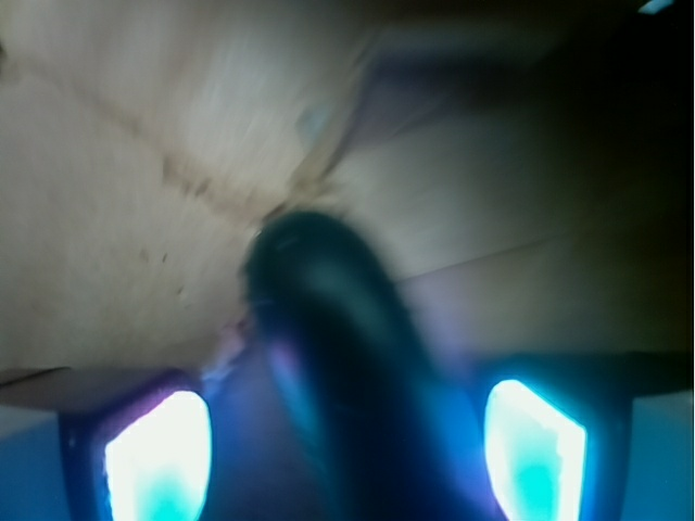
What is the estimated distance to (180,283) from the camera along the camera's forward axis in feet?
0.229

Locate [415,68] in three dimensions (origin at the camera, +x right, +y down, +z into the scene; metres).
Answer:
(0.017, -0.040, 0.071)

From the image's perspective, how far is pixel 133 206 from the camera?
0.069 m

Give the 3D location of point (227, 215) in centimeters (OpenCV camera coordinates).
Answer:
(-2.0, -1.0, 7.0)

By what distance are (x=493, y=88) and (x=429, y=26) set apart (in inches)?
0.72

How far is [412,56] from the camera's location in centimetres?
7.1

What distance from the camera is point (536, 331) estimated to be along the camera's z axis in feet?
0.227

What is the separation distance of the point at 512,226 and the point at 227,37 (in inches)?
2.72

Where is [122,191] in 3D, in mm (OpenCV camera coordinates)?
(-41, -15, 69)

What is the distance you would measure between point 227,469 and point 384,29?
0.310 feet

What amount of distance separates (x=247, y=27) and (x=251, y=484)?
0.093 m

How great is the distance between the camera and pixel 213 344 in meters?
0.070

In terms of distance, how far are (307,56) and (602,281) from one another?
7.5 cm

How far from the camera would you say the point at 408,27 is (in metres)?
0.071

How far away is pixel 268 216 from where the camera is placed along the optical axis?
70 millimetres

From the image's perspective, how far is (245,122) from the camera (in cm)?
7.1

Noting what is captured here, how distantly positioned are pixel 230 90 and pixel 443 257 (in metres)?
0.054

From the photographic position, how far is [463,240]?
7.0cm
